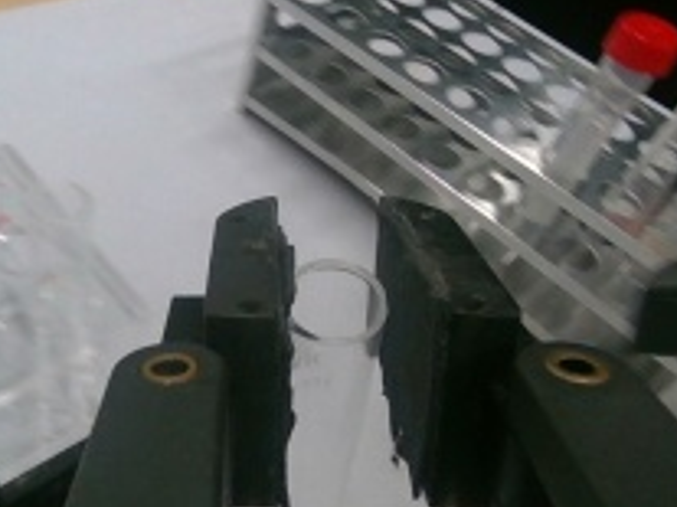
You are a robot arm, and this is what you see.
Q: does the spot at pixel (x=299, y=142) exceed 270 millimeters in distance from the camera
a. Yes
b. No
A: a
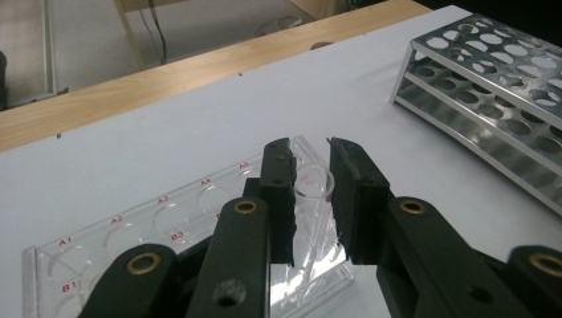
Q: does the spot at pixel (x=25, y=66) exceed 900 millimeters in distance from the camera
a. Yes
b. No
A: a
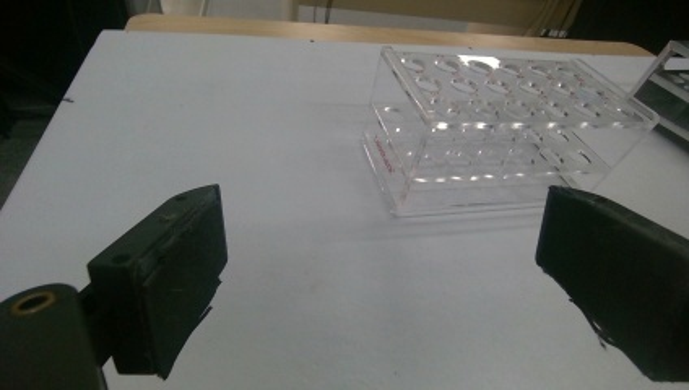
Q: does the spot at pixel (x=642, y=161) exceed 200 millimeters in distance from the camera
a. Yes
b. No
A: a
